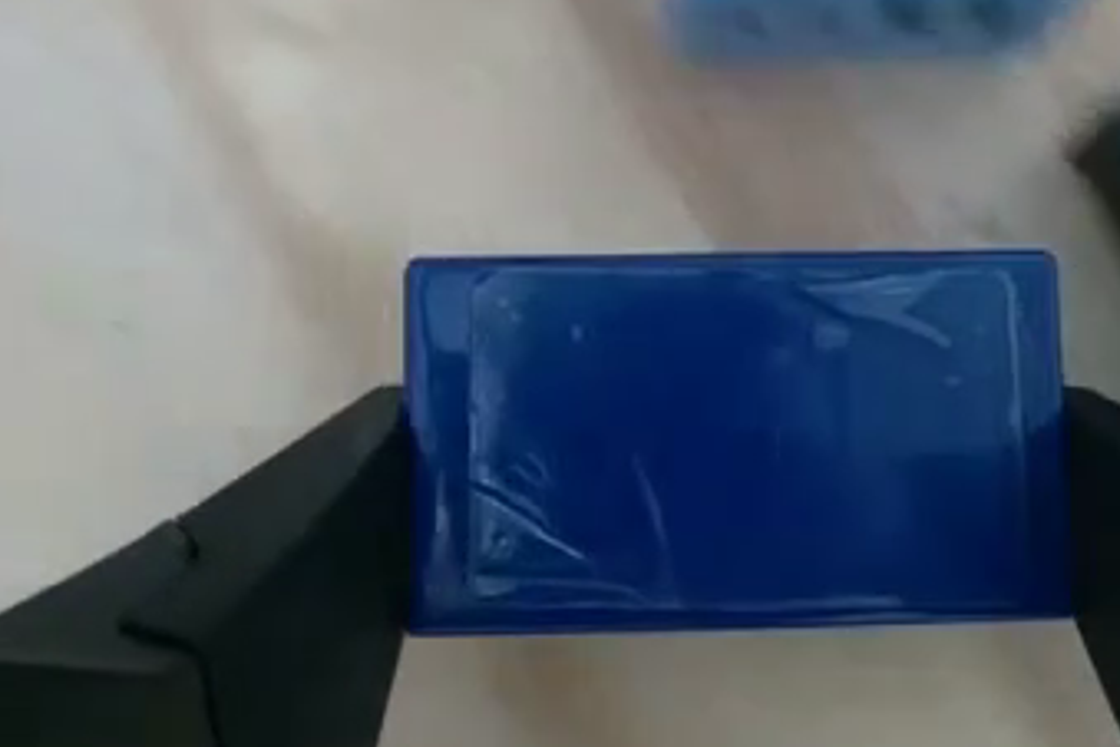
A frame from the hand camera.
Width-wise, the dark blue block at column 741, row 437 comes in at 3.3 centimetres.
The longest side of the dark blue block at column 741, row 437 is approximately 5.9 centimetres.
Seen from the camera, the dark blue block at column 741, row 437 lies at a depth of 9.7 centimetres.
